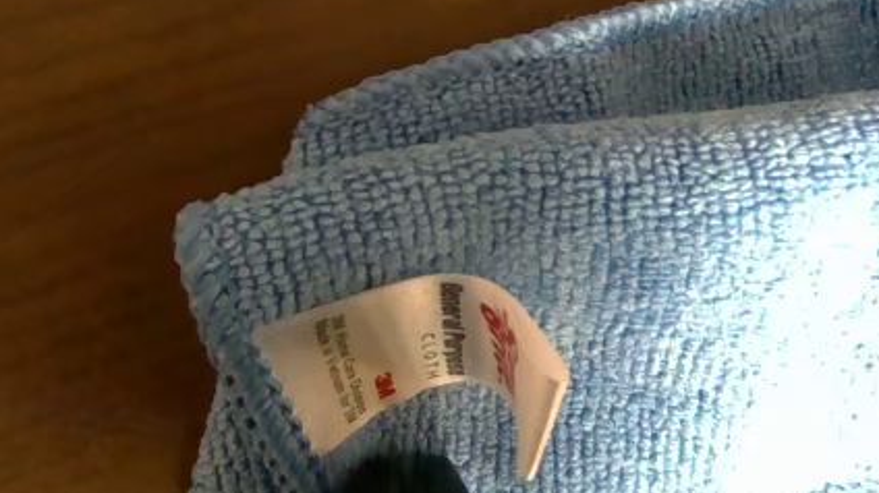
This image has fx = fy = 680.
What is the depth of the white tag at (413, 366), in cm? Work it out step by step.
True size ≈ 4.2 cm
Opposite edges: (262, 348), (566, 385)
Apparent size = sqrt((566 - 262)^2 + (385 - 348)^2) = 306 px
Distance = focal length * true size / apparent size = 680 * 4.2 / 306 = 9.3 cm
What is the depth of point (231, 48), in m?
0.082
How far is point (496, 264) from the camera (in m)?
0.095
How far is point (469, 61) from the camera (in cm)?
9.5
